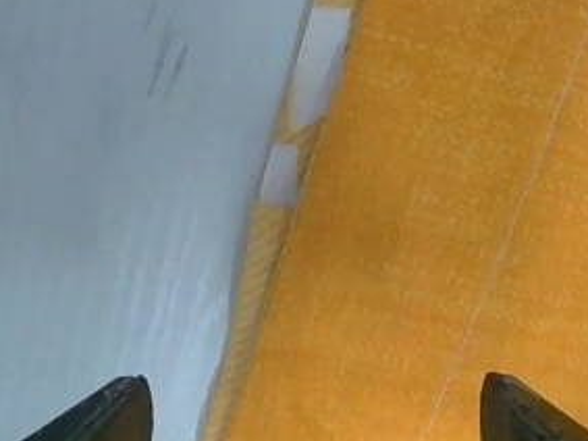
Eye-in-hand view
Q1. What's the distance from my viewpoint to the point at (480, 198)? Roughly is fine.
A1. approx. 18 cm

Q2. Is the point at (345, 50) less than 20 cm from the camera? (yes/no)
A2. yes

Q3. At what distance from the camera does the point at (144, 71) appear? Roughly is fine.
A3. approx. 16 cm

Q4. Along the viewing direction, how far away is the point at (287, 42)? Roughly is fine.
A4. approx. 16 cm

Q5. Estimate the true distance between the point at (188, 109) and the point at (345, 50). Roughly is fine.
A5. approx. 3 cm

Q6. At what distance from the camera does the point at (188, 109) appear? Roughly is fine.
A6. approx. 17 cm

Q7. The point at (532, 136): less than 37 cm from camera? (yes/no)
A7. yes

